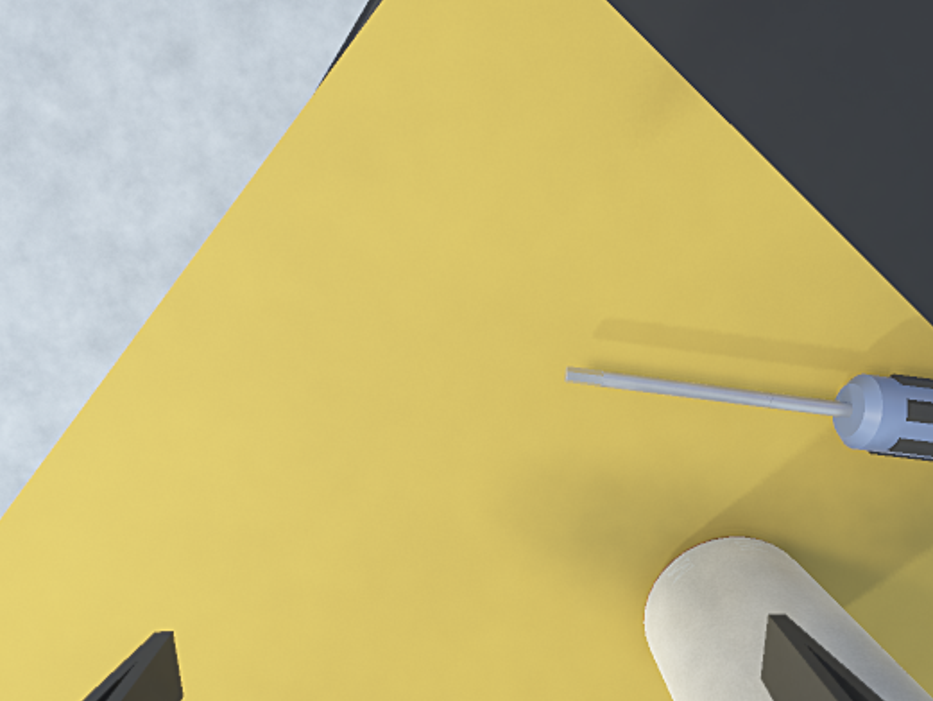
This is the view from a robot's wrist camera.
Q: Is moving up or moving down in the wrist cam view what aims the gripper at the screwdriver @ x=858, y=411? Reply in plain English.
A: For the fingers to point right at the screwdriver @ x=858, y=411, the wrist-cam view says move up.
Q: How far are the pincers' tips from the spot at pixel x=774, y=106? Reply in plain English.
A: The distance from the fingertips to the spot at pixel x=774, y=106 is 16.4 cm.
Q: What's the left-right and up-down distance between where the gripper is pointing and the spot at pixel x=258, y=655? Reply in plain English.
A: Getting the TCP in line with the spot at pixel x=258, y=655 takes 6.8 cm left and 6.8 cm down.
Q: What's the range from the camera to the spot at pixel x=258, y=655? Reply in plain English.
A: The camera sees the spot at pixel x=258, y=655 at a depth of 22.1 cm.
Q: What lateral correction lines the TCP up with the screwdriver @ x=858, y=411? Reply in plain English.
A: Relative to the jaws, the side-to-side position of the screwdriver @ x=858, y=411 is 10.7 cm right.
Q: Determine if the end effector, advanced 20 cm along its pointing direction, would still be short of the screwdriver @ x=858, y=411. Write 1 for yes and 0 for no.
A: 0
